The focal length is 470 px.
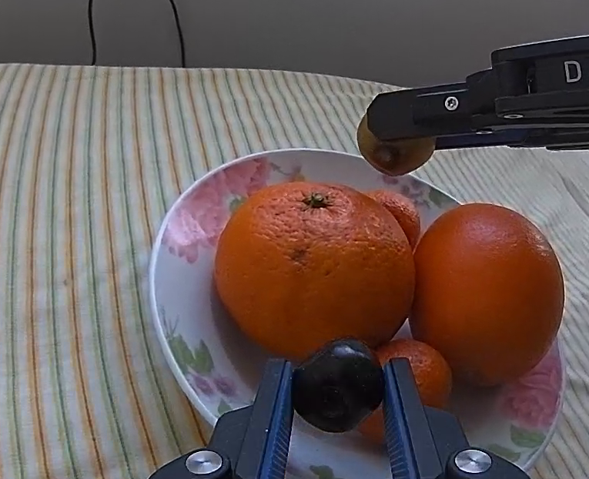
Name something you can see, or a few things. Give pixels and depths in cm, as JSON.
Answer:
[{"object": "floral plate", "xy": [194, 231], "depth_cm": 18.5}, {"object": "dark plum", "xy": [338, 383], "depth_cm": 11.2}, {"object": "brownish-green round fruit", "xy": [395, 152], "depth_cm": 17.1}]

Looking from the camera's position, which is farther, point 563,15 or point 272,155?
point 563,15

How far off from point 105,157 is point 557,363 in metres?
0.24

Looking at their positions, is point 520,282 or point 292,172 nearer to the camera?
point 520,282

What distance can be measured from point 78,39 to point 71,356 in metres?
0.37

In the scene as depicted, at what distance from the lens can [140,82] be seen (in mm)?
297

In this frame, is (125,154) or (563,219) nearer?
(125,154)

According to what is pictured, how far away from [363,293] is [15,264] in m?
0.15

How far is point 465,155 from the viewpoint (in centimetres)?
35.0

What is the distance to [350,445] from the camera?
0.481 feet

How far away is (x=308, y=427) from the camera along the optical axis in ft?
0.48

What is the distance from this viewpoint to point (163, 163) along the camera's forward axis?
24.8 centimetres

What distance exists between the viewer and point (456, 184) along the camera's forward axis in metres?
0.32

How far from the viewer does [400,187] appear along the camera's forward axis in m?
0.24

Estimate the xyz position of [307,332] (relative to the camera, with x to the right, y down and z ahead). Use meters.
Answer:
(0.004, 0.029, 0.147)

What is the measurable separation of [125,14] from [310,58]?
0.22 meters

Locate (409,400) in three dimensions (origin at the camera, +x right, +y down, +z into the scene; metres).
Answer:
(0.025, 0.035, 0.097)

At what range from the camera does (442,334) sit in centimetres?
15.7
